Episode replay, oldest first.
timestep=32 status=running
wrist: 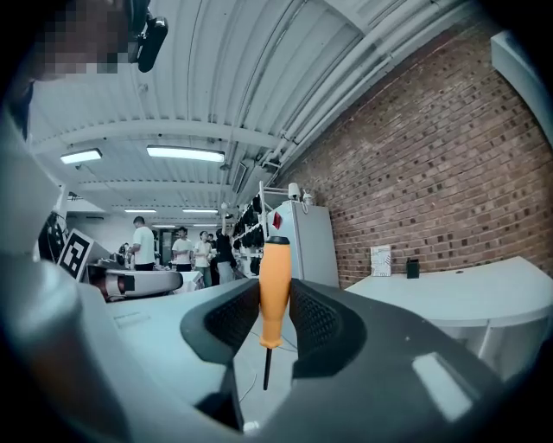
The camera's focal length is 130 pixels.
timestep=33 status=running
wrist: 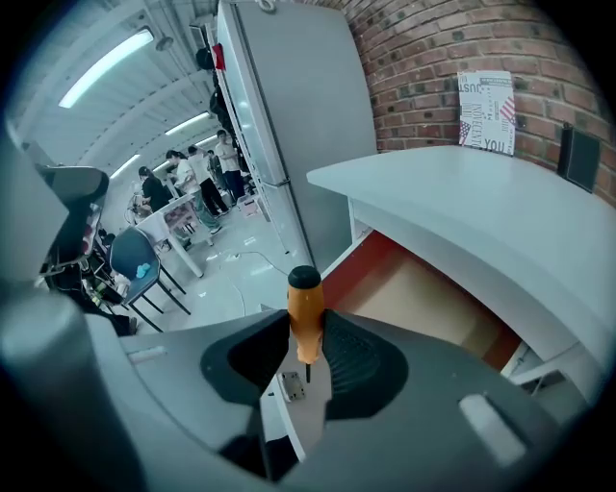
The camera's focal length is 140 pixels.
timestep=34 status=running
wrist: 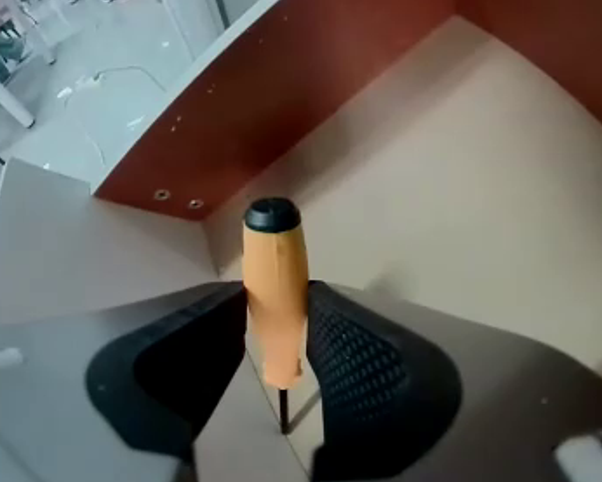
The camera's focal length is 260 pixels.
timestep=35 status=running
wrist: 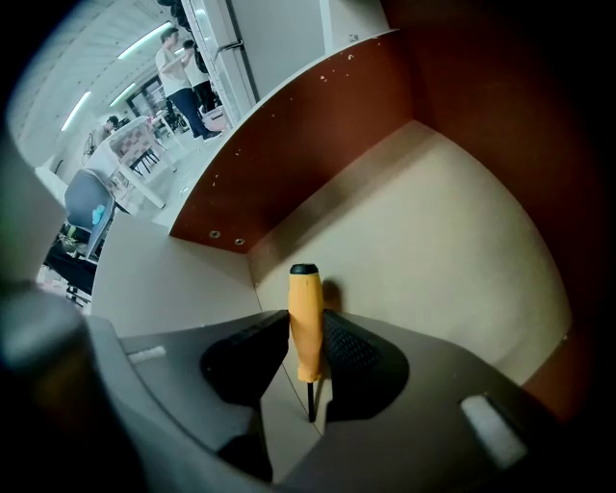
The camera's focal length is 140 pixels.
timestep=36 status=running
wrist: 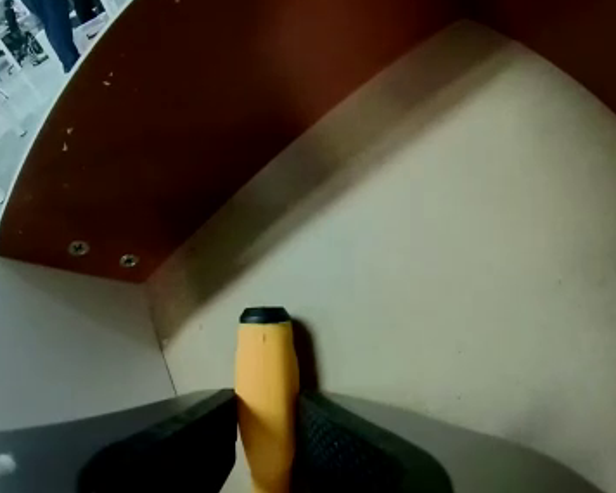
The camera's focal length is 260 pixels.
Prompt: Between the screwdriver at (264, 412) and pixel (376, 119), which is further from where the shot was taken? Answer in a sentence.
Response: Pixel (376, 119) is more distant.

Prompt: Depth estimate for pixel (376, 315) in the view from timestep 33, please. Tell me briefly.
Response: 25 cm from the camera.

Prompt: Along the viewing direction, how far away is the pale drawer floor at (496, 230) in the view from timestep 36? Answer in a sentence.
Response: That's 9 cm.

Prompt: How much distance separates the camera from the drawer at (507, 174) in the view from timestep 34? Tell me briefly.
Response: 13 cm, roughly.

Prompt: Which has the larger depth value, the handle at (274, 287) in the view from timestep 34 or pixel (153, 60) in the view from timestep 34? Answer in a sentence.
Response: Pixel (153, 60) in the view from timestep 34 is further away.

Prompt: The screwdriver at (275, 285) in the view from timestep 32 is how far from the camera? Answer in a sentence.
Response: I'd estimate 10 cm.

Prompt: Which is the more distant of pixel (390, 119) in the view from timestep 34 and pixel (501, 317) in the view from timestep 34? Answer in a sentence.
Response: That's pixel (390, 119) in the view from timestep 34.

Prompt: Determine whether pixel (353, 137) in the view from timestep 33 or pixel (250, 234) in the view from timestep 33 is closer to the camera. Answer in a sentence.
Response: Pixel (353, 137) in the view from timestep 33 is closer.

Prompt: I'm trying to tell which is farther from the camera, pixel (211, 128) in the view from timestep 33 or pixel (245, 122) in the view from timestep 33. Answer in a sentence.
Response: I'd go with pixel (211, 128) in the view from timestep 33.

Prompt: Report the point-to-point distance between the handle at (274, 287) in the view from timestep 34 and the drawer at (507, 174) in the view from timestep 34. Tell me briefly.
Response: Straight line: 14 cm.

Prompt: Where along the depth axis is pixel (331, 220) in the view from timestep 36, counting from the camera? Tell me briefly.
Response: Estimated at 12 cm.

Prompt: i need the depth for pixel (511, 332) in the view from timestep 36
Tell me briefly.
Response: 8 cm, roughly.

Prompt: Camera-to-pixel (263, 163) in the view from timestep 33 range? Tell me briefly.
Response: Roughly 53 cm.

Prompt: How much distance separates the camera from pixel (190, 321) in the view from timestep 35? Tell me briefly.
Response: Close to 9 cm.

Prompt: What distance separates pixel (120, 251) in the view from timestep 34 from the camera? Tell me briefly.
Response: Around 14 cm.

